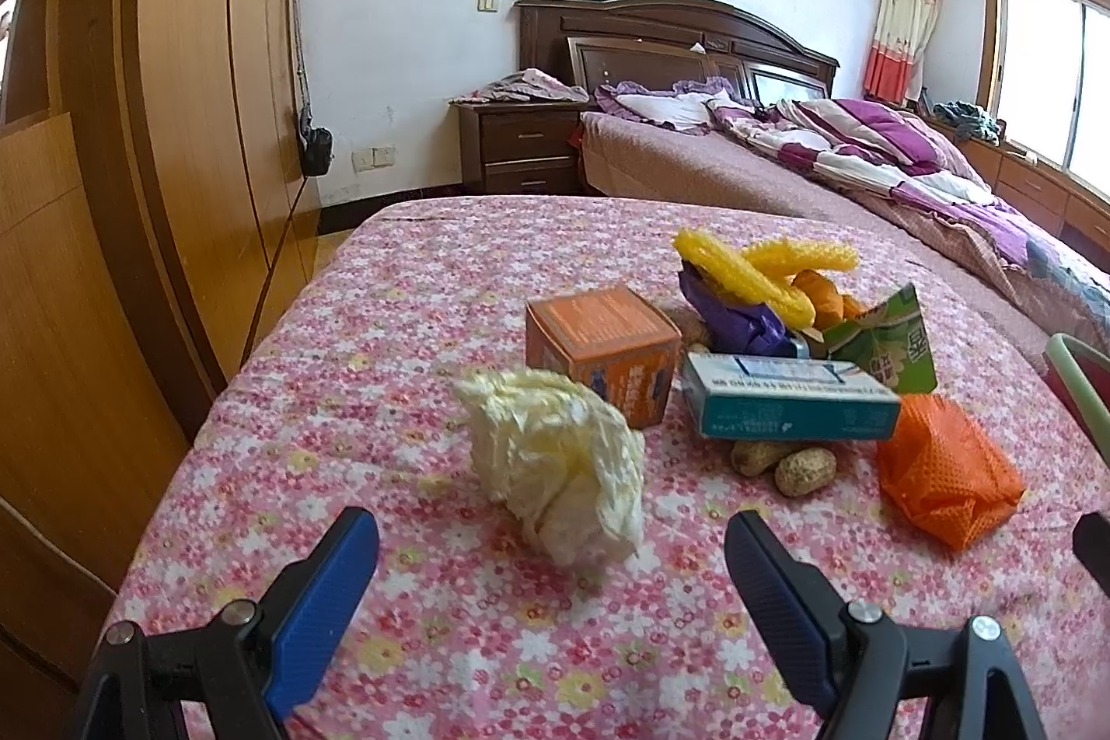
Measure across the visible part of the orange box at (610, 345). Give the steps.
Actual size: about 6.2 cm
Edges: (537, 301), (671, 382)
Size in pixels = sqrt((671 - 537)^2 + (382 - 301)^2) = 157 px
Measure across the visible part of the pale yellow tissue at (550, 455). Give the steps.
Actual size: about 6.2 cm
Edges: (546, 372), (557, 563)
Size in pixels = sqrt((557 - 546)^2 + (563 - 372)^2) = 191 px
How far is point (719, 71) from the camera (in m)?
1.938
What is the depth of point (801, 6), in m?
1.907
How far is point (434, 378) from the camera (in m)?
0.219
